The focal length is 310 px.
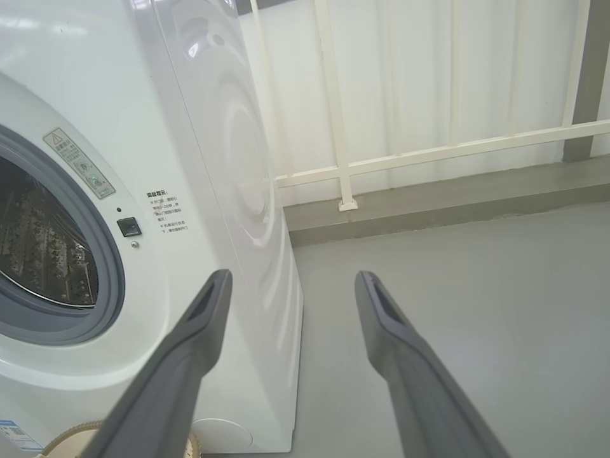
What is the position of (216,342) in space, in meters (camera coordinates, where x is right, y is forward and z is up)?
(-0.023, 0.079, -0.029)

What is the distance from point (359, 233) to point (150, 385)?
3.356 feet

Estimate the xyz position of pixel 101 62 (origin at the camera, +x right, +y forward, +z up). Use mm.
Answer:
(-161, 233, 133)

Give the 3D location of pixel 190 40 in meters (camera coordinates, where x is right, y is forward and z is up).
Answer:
(-0.117, 0.309, 0.193)

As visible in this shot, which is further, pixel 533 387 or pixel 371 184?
pixel 371 184

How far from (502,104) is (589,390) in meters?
0.812

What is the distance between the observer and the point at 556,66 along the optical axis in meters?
0.921

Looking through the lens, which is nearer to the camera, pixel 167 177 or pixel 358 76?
pixel 167 177

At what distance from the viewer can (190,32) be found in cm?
31.0

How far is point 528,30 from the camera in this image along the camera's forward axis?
88.1cm

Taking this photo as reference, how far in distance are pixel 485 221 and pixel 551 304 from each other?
386 millimetres

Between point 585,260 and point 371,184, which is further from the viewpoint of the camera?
point 371,184

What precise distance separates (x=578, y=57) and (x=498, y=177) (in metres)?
0.393

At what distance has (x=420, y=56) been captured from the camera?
930 millimetres

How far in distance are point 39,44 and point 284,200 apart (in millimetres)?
969

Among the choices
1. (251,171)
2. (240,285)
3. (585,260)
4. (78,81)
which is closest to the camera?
(78,81)

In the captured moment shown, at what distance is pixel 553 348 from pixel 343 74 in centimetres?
85.5

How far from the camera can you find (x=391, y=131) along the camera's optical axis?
103.6 centimetres

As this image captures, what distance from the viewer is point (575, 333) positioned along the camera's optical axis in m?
0.601

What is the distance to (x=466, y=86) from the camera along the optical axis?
0.963 metres

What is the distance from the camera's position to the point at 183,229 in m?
0.300

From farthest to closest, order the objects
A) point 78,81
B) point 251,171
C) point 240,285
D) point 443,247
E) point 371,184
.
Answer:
point 371,184 → point 443,247 → point 251,171 → point 240,285 → point 78,81

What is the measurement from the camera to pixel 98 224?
1.053 feet
